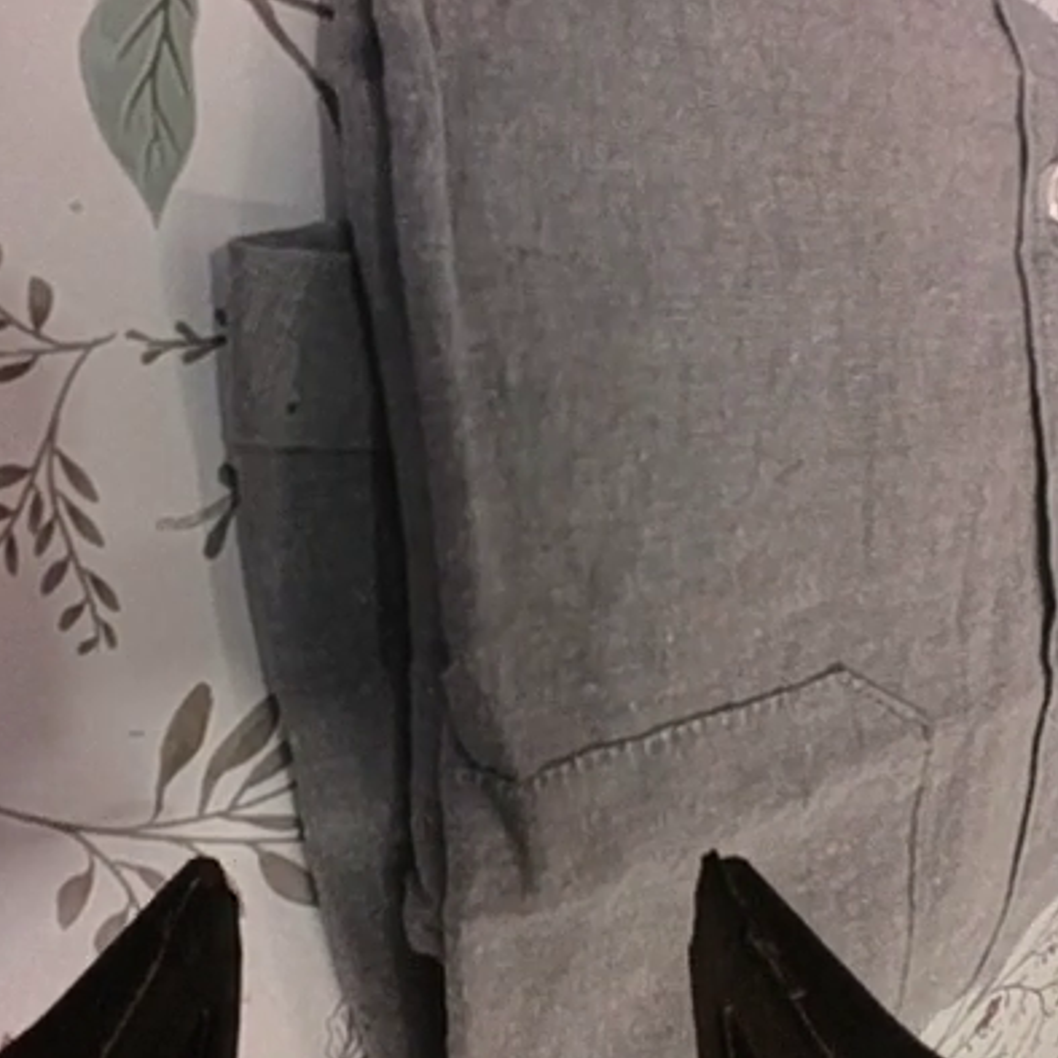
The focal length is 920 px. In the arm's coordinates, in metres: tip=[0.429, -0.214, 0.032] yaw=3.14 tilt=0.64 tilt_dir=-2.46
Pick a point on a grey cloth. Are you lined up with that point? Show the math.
Grey cloth: at (726, 229)
Going straight down, the gripper lands at: (399, 840)
Offset right in the image ~ 0.051 m
Offset up in the image ~ 0.079 m
Image right, in the arm's axes = (cos(yaw), sin(yaw)) = (cos(3.14), sin(3.14)) = (-1.000, 0.002)
Image up, in the arm's axes = (-sin(yaw), cos(yaw)) = (-0.002, -1.000)
Move = offset right * image right + offset up * image up = 0.051 * (-1.000, 0.002) + 0.079 * (-0.002, -1.000) = (-0.051, -0.079) m
Target = tip + move = (0.429, -0.214) + (-0.051, -0.079) = (0.378, -0.293) m
Length of the move = sqrt((-0.051)**2 + (-0.079)**2) = 0.094 m
Lined up (within 0.02 m)? 0.094 >= 0.02, so no
